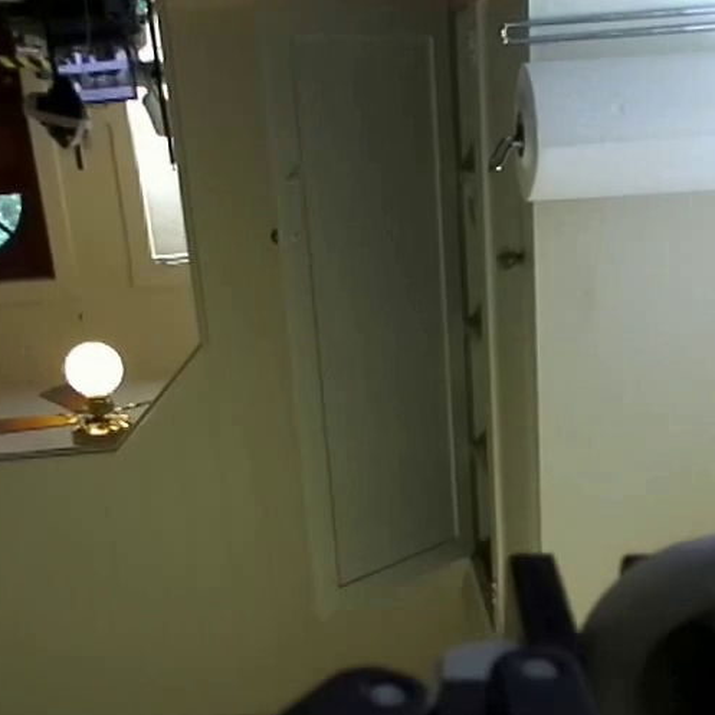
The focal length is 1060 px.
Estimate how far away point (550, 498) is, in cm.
129.5
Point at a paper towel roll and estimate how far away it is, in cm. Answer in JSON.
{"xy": [671, 123], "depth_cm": 101.6}
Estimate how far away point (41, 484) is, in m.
2.23
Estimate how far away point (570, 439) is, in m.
1.26
